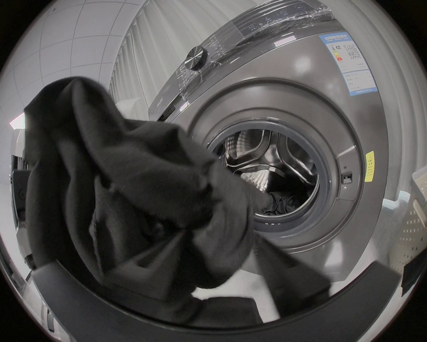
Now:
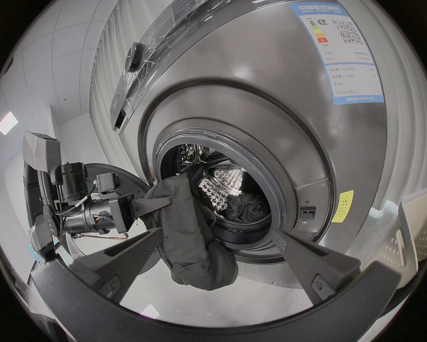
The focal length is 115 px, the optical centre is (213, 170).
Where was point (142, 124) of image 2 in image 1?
[196, 116]
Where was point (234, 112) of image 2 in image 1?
[289, 103]
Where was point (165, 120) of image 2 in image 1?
[224, 112]
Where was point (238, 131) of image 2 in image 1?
[292, 116]
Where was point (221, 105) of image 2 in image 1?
[280, 98]
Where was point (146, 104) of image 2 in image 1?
[207, 97]
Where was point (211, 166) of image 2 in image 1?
[238, 169]
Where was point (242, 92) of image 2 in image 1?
[295, 90]
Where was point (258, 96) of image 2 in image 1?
[306, 93]
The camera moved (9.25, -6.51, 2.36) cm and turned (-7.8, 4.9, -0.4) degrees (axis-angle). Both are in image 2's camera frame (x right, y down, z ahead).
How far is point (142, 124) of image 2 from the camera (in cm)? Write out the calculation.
Same point in image 1: (196, 116)
Lens distortion: too large to triangulate
Depth ≈ 21.9 cm
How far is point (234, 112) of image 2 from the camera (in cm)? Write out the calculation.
Same point in image 1: (289, 103)
Lens distortion: too large to triangulate
Depth ≈ 12.8 cm
